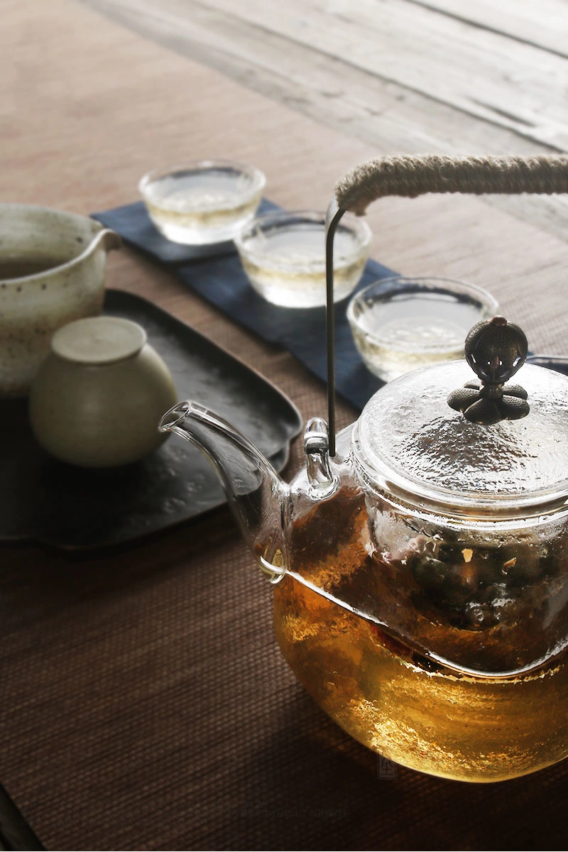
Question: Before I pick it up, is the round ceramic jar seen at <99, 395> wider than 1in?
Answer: Yes.

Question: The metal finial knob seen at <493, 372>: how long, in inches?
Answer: Approx. 1.6in.

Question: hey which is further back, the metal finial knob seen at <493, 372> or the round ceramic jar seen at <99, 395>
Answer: The round ceramic jar.

